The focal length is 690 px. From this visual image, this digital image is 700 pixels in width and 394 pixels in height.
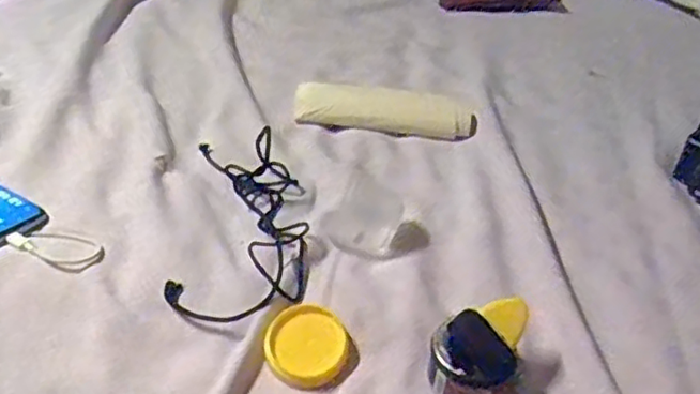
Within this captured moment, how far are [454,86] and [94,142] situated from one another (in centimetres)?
40.8

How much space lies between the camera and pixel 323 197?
1.981 feet

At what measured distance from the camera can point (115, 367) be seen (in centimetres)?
46.7

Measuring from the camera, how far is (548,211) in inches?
23.88

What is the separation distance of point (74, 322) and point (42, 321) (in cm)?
2.2

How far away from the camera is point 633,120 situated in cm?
73.4

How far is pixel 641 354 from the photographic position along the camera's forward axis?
48.5 centimetres

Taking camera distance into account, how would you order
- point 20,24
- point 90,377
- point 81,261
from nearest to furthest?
point 90,377, point 81,261, point 20,24

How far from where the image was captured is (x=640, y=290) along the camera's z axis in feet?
1.772

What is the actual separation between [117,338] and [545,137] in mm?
456

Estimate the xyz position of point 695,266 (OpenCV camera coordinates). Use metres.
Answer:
(0.280, 0.056, 0.562)

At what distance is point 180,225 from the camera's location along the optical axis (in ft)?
1.810

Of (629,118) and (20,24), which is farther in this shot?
(20,24)

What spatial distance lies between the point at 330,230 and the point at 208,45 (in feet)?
1.181

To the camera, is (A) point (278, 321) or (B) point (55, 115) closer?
(A) point (278, 321)

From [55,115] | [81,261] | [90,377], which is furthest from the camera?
[55,115]

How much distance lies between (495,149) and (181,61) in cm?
36.7

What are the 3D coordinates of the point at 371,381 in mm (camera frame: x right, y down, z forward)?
(15, 124, 466)

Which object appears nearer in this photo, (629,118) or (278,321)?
(278,321)

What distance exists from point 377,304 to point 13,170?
0.346 m

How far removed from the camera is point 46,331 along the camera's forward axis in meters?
0.480

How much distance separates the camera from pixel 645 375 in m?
0.472

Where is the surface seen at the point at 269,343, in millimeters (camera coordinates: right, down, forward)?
(-55, 99, 469)
